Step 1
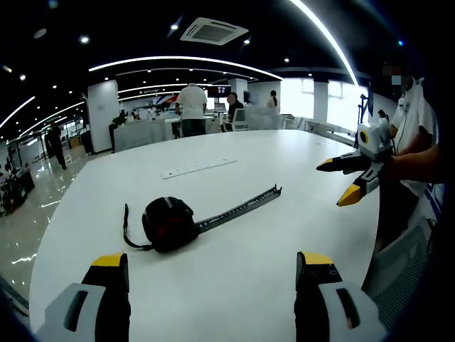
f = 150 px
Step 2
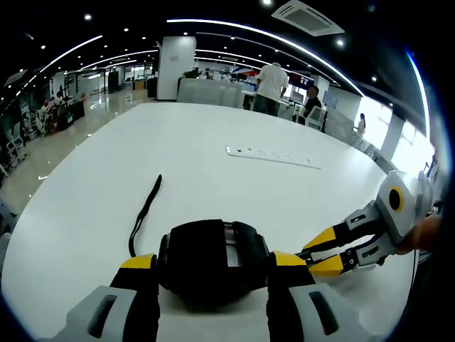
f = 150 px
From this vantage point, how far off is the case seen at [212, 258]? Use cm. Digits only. 7.4
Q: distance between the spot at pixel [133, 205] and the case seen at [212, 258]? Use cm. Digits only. 16.8
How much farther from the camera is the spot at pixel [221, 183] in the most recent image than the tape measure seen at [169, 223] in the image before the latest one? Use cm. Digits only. 4.9
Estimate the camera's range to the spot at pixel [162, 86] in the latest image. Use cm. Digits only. 416.8
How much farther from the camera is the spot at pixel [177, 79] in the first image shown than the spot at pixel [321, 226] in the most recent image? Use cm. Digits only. 536.7
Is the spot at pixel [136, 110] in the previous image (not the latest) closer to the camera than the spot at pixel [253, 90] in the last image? no
